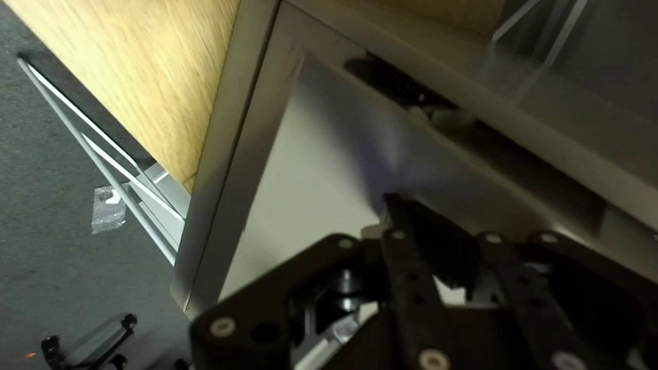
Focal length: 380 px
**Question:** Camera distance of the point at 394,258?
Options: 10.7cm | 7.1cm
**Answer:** 10.7cm

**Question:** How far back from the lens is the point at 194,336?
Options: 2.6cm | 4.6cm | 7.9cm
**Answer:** 7.9cm

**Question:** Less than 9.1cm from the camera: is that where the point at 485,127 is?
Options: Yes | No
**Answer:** No

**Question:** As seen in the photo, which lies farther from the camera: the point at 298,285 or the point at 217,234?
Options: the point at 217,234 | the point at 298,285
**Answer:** the point at 217,234

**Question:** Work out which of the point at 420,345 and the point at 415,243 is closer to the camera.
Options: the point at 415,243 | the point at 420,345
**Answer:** the point at 420,345

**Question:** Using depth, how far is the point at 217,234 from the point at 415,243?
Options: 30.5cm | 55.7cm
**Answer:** 30.5cm

